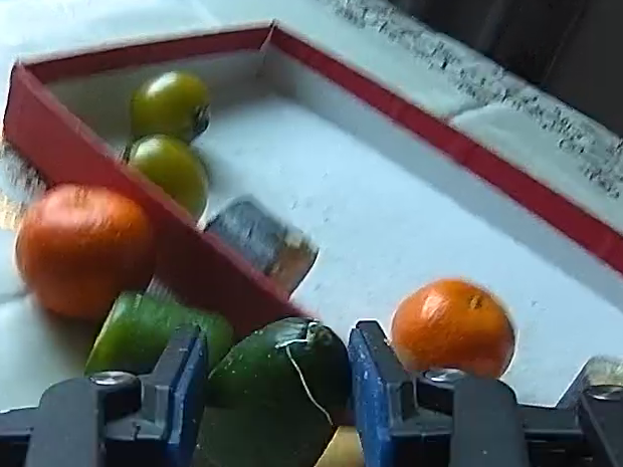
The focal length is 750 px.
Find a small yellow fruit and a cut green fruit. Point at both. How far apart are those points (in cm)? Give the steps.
Small yellow fruit: pixel (169, 162), depth ~ 26.6 cm
Cut green fruit: pixel (141, 320), depth ~ 19.2 cm
Difference in the image plane ~ 4.2 cm
Depth difference = 26.6 - 19.2 = 7.4 cm
Straight-line distance = sqrt(difference in the image plane**2 + depth difference**2) = sqrt(4.2**2 + 7.4**2) = 8.5 cm
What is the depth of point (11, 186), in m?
0.276
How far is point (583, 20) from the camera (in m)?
1.283
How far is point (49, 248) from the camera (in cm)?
21.7
